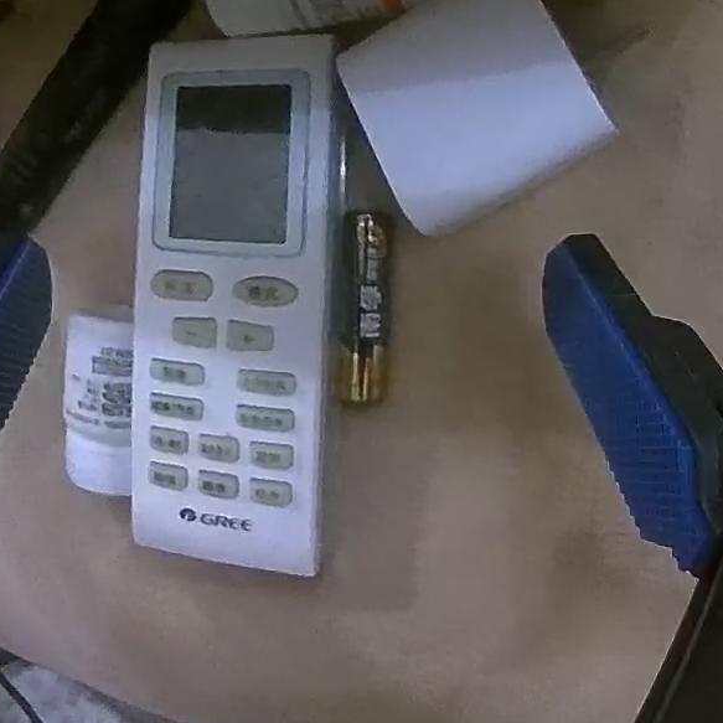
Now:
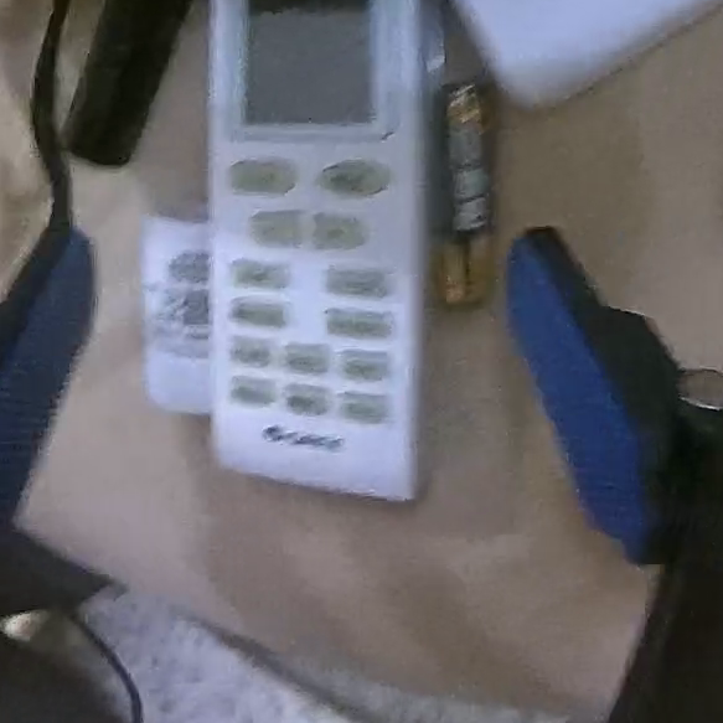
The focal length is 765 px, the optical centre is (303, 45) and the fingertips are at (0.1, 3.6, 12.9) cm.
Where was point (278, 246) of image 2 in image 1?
[195, 347]
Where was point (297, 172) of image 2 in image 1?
[214, 283]
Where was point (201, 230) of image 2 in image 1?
[123, 329]
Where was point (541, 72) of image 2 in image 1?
[433, 206]
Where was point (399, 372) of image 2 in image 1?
[303, 463]
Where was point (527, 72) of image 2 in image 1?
[422, 205]
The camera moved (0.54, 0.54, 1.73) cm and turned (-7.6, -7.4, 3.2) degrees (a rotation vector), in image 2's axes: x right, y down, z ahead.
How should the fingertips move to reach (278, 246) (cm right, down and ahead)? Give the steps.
Same point in image 1: (195, 347)
Lens distortion: too large to triangulate
Depth by eye ≈ 14.3 cm
Right of the camera = (x - centre x) · depth / focal length = (278 - 303) · 14.3 / 765 = -0.5 cm
Down from the camera = (y - centre y) · depth / focal length = (246 - 45) · 14.3 / 765 = 3.8 cm
From the fingertips = (right, down, depth) - fingertips = (-0.5, 3.8, 14.3) - (0.1, 3.6, 12.9) = (-0.6, 0.2, 1.4) cm
Between the fingers? maybe
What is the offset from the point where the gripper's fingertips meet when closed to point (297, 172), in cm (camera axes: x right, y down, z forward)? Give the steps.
Same point in image 1: (214, 283)
Lens distortion: too large to triangulate
Depth by eye ≈ 14.3 cm
Right of the camera = (x - centre x) · depth / focal length = (297 - 303) · 14.3 / 765 = -0.1 cm
Down from the camera = (y - centre y) · depth / focal length = (172 - 45) · 14.3 / 765 = 2.4 cm
From the fingertips = (right, down, depth) - fingertips = (-0.1, 2.4, 14.3) - (0.1, 3.6, 12.9) = (-0.2, -1.2, 1.4) cm
Between the fingers? no
